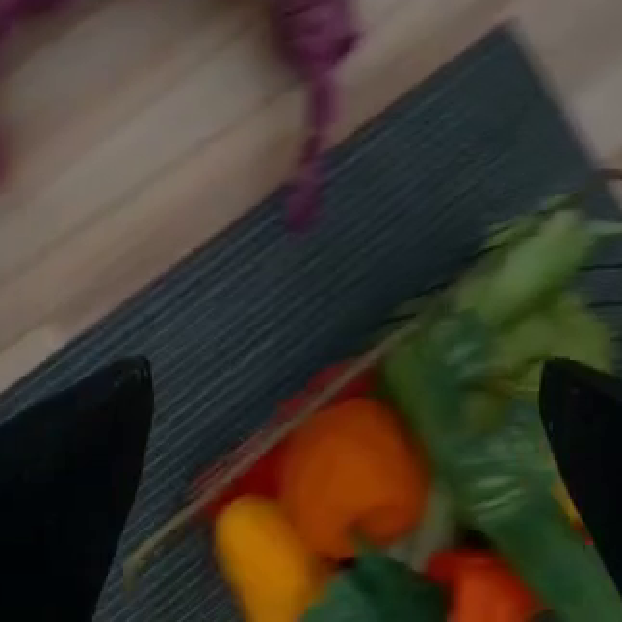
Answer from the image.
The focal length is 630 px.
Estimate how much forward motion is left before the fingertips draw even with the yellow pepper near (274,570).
13.7cm ahead.

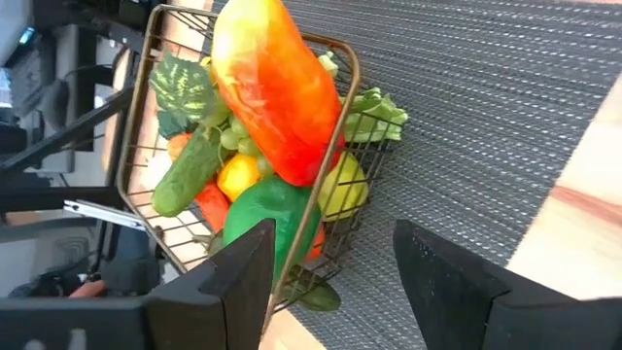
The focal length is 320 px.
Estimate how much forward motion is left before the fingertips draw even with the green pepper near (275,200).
10.6cm ahead.

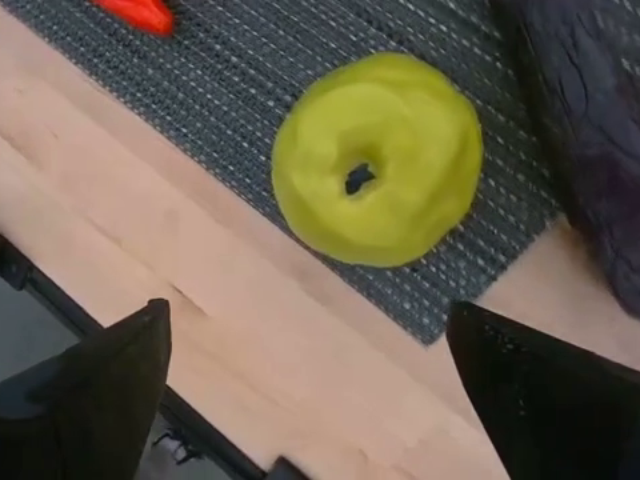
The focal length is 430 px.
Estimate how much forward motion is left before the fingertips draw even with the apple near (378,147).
3.0cm ahead.

